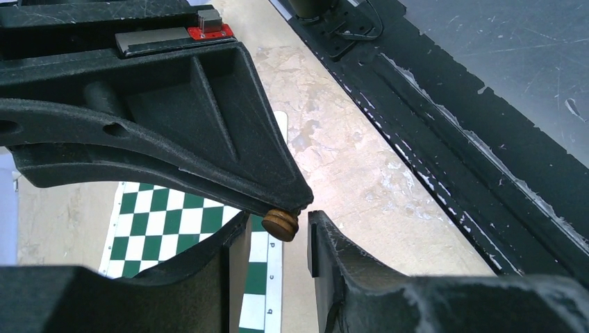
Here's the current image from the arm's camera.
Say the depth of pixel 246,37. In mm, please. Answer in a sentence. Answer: Seen from the camera, pixel 246,37 lies at a depth of 509 mm.
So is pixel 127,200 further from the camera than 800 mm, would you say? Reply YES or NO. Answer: NO
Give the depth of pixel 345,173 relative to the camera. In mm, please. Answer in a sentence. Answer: Looking through the camera, pixel 345,173 is about 356 mm away.
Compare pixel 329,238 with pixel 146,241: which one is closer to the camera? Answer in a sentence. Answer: In this photo, of pixel 329,238 and pixel 146,241, the one closer to the camera is pixel 329,238.
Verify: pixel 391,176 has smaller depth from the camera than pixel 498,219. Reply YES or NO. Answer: NO
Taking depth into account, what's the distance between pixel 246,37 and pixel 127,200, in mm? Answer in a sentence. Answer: Measured point to point, pixel 246,37 and pixel 127,200 are 344 mm apart.
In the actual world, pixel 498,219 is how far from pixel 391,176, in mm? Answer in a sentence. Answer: Taking depth into account, pixel 498,219 and pixel 391,176 are 108 mm apart.
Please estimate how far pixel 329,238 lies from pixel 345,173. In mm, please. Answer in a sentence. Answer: Measured in 3D, the distance from pixel 329,238 to pixel 345,173 is 255 mm.
